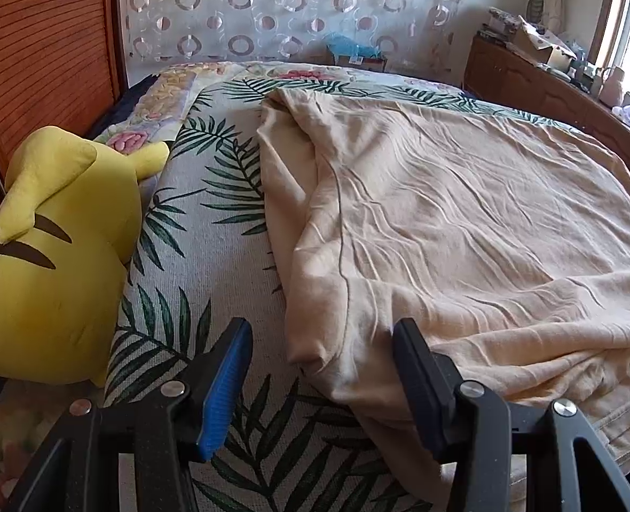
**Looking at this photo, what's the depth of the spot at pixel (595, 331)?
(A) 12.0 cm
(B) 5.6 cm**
A

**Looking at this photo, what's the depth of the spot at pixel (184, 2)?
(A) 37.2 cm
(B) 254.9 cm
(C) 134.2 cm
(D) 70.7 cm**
C

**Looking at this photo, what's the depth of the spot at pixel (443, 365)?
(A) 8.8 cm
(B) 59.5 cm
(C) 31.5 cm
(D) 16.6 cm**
A

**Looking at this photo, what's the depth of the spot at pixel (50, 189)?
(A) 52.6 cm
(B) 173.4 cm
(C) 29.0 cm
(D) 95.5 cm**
C

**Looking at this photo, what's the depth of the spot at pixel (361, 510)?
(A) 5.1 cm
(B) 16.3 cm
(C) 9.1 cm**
C

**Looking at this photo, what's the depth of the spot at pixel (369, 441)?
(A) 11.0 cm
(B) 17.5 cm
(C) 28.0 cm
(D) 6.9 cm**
A

